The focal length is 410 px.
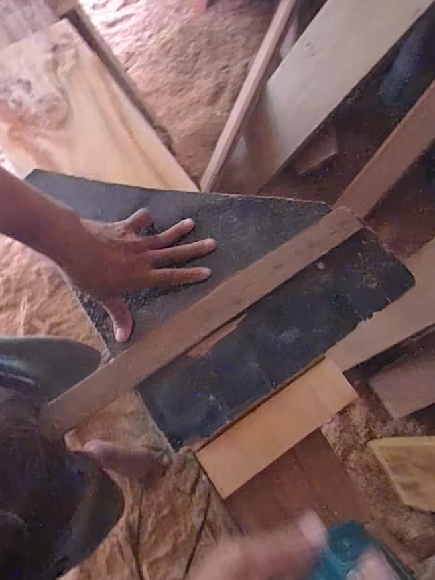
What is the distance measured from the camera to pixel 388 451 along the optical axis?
1.006 m

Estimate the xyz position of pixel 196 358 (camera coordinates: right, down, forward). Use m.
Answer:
(-0.025, 0.081, 0.480)

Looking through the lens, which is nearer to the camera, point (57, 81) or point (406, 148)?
point (57, 81)

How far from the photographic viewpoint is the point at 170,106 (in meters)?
1.248

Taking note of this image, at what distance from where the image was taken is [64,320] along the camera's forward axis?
4.156 ft

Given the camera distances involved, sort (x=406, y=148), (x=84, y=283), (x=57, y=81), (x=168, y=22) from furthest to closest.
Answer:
(x=168, y=22) → (x=406, y=148) → (x=57, y=81) → (x=84, y=283)

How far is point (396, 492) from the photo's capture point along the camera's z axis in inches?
40.55

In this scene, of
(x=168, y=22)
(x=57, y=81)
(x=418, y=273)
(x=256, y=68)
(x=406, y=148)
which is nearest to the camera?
(x=57, y=81)

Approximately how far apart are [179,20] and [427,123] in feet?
2.898

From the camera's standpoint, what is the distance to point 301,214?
1.711 ft

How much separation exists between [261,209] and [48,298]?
3.152 ft

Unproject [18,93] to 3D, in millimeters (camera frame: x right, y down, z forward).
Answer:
(-293, -290, 601)

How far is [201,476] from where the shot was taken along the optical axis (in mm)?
443

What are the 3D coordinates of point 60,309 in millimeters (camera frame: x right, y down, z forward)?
(-489, 61, 1272)

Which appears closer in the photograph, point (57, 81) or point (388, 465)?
point (57, 81)

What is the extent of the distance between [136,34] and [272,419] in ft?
4.704

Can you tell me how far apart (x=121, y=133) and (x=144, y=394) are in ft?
1.168

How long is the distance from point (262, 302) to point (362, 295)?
4.69 inches

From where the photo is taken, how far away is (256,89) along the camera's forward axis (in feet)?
3.699

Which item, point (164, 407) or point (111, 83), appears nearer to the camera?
point (164, 407)

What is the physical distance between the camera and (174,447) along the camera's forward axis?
0.449 metres

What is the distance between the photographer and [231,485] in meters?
0.441

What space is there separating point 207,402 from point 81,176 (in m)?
0.346
